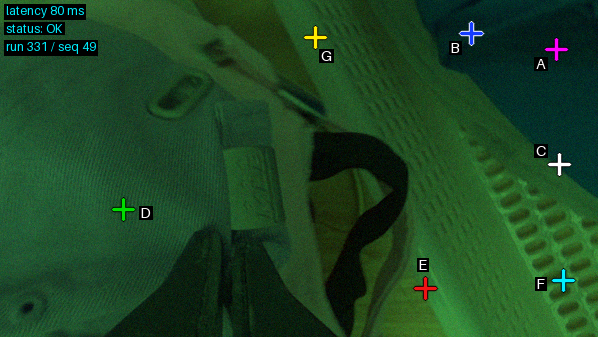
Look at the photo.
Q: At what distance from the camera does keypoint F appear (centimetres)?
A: 36.6cm.
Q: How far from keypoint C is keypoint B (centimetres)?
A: 7.2cm.
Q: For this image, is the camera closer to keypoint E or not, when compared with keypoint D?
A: No.
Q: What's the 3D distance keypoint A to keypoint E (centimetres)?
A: 12.3cm.
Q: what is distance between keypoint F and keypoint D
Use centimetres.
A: 29.1cm.
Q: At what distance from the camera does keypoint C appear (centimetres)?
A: 29.8cm.
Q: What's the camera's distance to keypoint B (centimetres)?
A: 28.1cm.
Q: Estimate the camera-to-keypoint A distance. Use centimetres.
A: 30.2cm.
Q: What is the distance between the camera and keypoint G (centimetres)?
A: 28.0cm.
